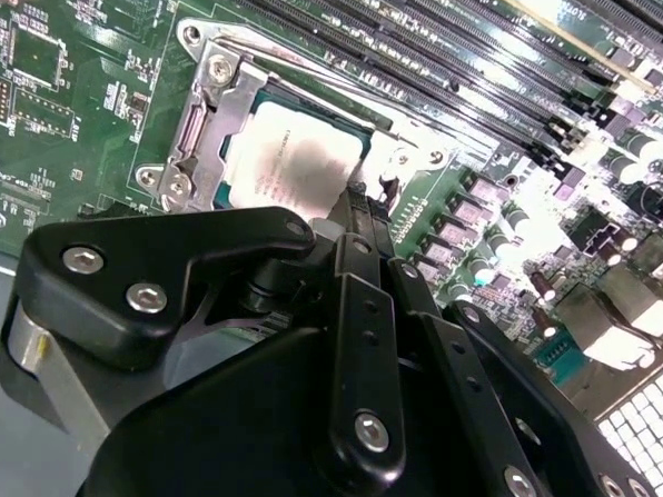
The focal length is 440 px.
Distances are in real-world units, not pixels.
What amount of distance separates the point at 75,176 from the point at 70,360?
12.5 cm

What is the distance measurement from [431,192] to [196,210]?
91 millimetres

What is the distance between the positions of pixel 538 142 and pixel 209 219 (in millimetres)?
123

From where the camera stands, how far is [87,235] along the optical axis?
7.5cm

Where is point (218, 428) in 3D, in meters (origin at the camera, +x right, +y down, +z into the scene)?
(-0.016, 0.025, 0.061)

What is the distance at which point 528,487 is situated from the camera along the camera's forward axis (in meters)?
0.065

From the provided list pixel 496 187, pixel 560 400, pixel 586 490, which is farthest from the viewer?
pixel 496 187

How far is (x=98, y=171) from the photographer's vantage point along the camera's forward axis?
6.56 inches

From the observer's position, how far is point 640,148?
156 millimetres

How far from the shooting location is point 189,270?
0.270 ft

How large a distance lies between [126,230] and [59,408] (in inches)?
1.25

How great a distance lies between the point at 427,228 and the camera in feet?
0.595

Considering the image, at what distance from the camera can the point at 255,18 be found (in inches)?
5.41

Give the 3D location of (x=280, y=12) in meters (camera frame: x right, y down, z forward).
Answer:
(-0.016, -0.074, 0.136)

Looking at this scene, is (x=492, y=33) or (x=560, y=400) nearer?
(x=560, y=400)

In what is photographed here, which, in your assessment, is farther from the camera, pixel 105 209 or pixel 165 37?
pixel 105 209

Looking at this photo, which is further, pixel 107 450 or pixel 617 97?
pixel 617 97

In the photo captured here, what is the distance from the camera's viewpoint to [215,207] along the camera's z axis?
0.169 m

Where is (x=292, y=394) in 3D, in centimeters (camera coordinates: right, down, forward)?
(-0.6, 2.4, 7.1)

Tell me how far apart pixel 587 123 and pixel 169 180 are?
0.146m

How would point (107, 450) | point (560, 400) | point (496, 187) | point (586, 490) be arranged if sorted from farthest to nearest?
point (496, 187)
point (560, 400)
point (586, 490)
point (107, 450)

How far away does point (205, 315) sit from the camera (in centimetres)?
9.9

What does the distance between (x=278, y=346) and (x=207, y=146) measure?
0.324 feet
